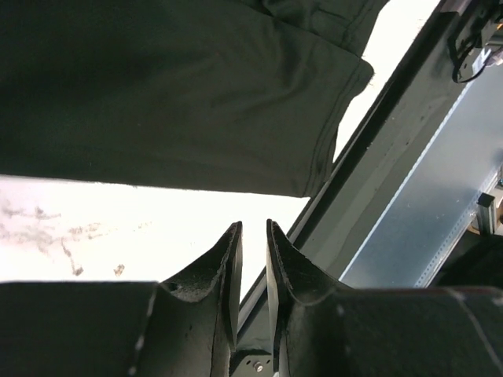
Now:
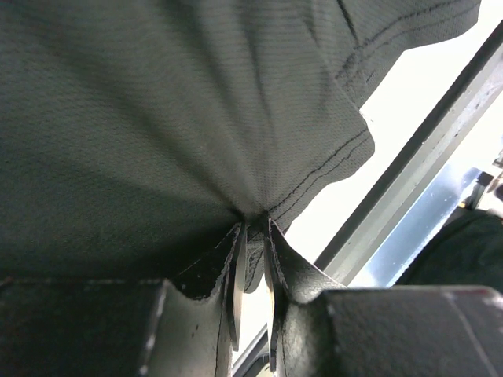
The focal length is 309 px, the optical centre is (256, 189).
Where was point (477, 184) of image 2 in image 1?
[479, 206]
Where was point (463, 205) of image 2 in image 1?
[476, 231]
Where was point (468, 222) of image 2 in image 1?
[487, 248]
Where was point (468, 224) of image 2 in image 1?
[487, 250]
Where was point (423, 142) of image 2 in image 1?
[368, 147]
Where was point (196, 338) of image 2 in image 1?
on the gripper
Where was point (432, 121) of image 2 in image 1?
[371, 128]
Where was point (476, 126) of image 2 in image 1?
[436, 139]
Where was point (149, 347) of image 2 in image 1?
on the gripper
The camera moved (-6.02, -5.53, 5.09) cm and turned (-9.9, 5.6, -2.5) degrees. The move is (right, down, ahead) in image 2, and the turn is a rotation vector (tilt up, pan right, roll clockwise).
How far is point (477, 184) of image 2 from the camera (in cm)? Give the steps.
Match in image 1: (479, 206)
Lens distortion: small
With the camera's turn undone = (479, 206) rotated by (9.9, -5.6, 2.5) degrees = (437, 162)
Parallax in x = 437 − 477 = -40 px
Pixels from centre = 437 − 256 = 181 px
Depth = (focal length × move right − pixels from centre × move ahead) ÷ parallax = (309 × (-6.02) − 181 × 5.09) ÷ (-40) = (-1860.18 − 921.29) ÷ (-40) = -2781.47 ÷ (-40) = 69.5 cm
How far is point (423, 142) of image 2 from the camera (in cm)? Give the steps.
Match in image 1: (368, 147)
Lens distortion: small
With the camera's turn undone = (368, 147) rotated by (9.9, -5.6, 2.5) degrees = (341, 97)
Parallax in x = 341 − 423 = -82 px
Pixels from centre = 341 − 256 = 85 px
Depth = (focal length × move right − pixels from centre × move ahead) ÷ parallax = (309 × (-6.02) − 85 × 5.09) ÷ (-82) = (-1860.18 − 432.65) ÷ (-82) = -2292.83 ÷ (-82) = 28.0 cm
